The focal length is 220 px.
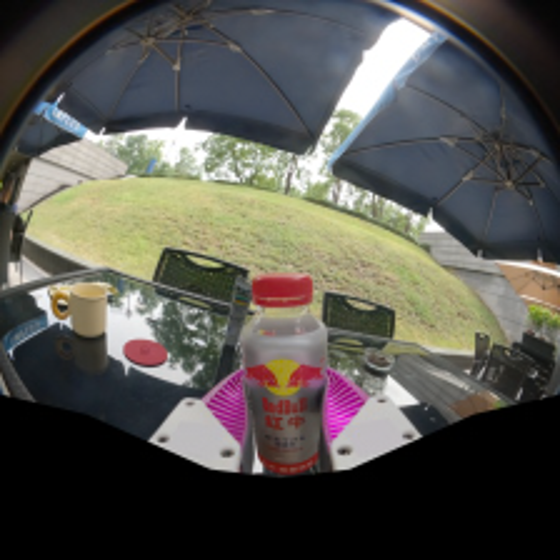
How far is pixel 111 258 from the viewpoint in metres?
2.650

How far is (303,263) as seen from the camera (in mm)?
3840

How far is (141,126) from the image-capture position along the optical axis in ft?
4.522

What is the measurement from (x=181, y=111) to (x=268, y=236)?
9.266ft

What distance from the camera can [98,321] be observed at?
283mm

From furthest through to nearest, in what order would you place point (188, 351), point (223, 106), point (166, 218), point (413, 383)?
point (166, 218) > point (223, 106) > point (413, 383) > point (188, 351)

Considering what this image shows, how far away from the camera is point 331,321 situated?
1000 millimetres

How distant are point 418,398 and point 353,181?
6.026 feet

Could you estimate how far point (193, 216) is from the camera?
3.762m

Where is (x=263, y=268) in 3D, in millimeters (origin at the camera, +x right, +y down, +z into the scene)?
(-265, -174, 3485)

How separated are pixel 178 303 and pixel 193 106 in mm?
1792

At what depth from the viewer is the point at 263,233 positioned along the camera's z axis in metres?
4.014

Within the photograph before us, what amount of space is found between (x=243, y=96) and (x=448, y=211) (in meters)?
2.394

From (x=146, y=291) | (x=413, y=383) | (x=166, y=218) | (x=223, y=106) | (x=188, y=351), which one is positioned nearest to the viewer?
(x=188, y=351)

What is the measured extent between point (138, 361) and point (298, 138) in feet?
6.121

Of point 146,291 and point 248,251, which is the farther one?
point 248,251

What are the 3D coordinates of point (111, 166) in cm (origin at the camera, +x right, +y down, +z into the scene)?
(-456.5, -305.9, 384.6)

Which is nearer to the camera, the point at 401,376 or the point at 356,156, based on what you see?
the point at 401,376

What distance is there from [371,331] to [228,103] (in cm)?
194.7

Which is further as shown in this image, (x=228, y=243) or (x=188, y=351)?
(x=228, y=243)

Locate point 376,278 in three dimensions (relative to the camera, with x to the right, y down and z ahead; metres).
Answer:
(1.985, -0.018, 4.235)

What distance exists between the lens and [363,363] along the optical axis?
1.867 ft

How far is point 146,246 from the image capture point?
9.918 ft
